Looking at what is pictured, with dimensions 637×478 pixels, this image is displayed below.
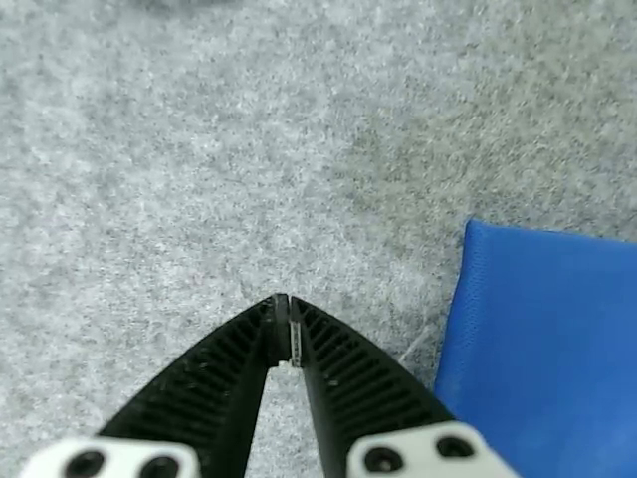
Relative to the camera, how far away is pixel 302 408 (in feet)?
0.600

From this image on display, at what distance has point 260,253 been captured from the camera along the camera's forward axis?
0.161 meters

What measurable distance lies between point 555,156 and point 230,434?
0.134 meters

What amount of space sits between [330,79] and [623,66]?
9.2cm

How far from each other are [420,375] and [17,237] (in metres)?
0.157

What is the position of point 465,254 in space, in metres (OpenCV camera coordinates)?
(0.056, 0.007, 0.161)

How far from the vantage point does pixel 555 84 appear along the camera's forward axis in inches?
5.69

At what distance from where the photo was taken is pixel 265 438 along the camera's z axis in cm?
18.7

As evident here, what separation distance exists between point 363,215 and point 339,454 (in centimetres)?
9.3

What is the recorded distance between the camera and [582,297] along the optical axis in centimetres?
15.9

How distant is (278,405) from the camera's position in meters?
0.182

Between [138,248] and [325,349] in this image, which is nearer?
[325,349]

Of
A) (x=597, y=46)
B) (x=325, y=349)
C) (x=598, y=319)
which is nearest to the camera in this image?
(x=325, y=349)

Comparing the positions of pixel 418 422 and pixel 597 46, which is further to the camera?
pixel 597 46

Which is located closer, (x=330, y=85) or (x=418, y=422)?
(x=418, y=422)

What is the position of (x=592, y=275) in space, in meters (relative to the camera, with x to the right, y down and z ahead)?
(0.098, 0.014, 0.156)

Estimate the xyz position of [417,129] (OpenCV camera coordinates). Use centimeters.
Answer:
(3.6, -3.4, 14.8)

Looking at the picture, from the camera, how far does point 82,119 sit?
14.7 cm

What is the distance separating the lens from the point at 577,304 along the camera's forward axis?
0.524ft

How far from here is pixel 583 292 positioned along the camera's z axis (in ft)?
0.519

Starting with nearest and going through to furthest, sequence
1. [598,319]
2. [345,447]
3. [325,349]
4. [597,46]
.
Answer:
1. [345,447]
2. [325,349]
3. [597,46]
4. [598,319]

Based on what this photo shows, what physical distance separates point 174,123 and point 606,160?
14.4cm

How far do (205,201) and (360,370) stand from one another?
0.086 metres
